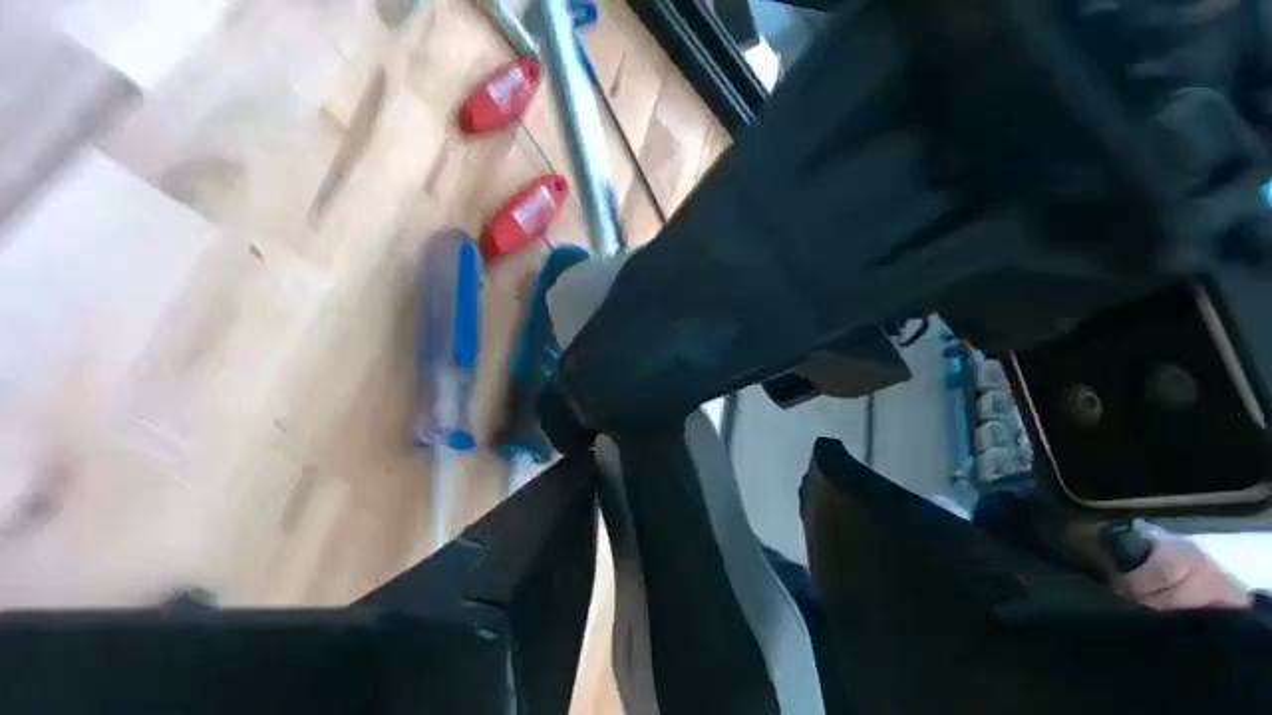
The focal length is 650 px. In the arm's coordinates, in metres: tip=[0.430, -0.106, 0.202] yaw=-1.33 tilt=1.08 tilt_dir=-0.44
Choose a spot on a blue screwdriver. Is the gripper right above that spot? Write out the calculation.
Blue screwdriver: at (448, 338)
Spot straight below the gripper: (248, 562)
Error right in the picture: about 0.050 m
Error up in the picture: about 0.098 m
Picture right, in the arm's axes = (cos(yaw), sin(yaw)) = (cos(-1.33), sin(-1.33)) = (0.238, -0.971)
Picture up, in the arm's axes = (-sin(yaw), cos(yaw)) = (0.971, 0.238)
Move = error right * picture right + error up * picture up = 0.050 * (0.238, -0.971) + 0.098 * (0.971, 0.238) = (0.107, -0.025) m
New position = tip + move = (0.430, -0.106) + (0.107, -0.025) = (0.537, -0.131) m
Distance to move = sqrt(0.107^2 + (-0.025)^2) = 0.110 m
Lined up (within 0.02 m)? 0.110 >= 0.02, so no
